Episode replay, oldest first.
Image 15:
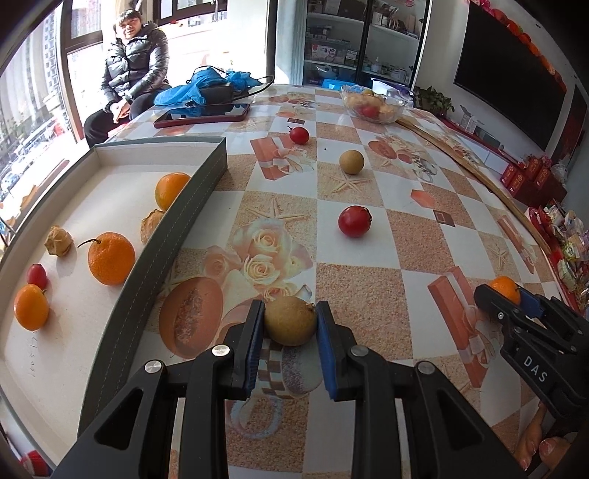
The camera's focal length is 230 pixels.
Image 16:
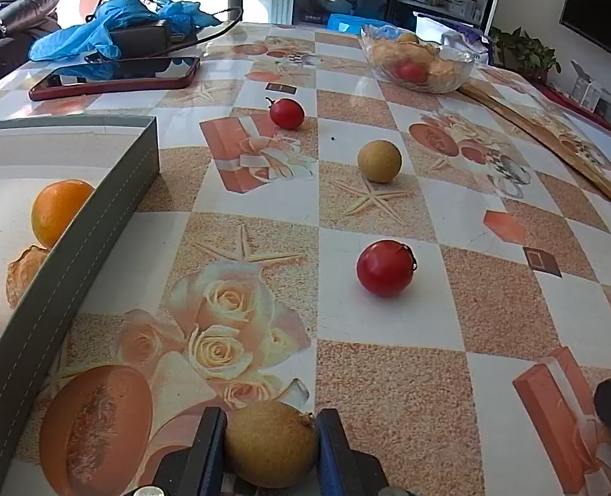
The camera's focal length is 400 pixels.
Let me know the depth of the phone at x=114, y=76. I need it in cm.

Depth: 32 cm.

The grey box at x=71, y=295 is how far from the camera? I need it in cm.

It's roughly 13 cm from the lens.

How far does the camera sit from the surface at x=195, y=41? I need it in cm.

It's 39 cm away.

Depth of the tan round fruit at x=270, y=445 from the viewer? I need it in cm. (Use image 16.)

Its depth is about 9 cm.

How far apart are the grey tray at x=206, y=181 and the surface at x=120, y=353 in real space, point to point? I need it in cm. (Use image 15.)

roughly 14 cm

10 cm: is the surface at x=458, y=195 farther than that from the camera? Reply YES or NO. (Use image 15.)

YES.

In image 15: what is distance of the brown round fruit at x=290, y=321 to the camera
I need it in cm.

Looks like 10 cm.

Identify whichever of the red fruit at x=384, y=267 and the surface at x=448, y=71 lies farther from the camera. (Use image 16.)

The surface at x=448, y=71 is further.

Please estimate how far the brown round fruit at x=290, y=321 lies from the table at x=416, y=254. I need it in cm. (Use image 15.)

12 cm

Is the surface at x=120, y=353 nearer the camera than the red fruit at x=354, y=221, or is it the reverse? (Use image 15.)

I'd say the surface at x=120, y=353.

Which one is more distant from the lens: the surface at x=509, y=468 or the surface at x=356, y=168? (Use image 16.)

It would be the surface at x=356, y=168.

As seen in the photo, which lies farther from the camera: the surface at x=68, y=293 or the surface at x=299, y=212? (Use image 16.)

That would be the surface at x=299, y=212.

